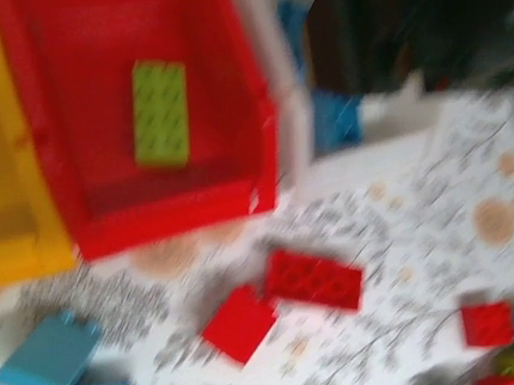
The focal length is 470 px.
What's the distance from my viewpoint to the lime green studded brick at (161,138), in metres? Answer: Its depth is about 0.29 metres.
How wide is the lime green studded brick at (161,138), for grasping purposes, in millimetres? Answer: Something like 32 millimetres.
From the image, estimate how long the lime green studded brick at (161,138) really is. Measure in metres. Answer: I'd put the lime green studded brick at (161,138) at 0.07 metres.
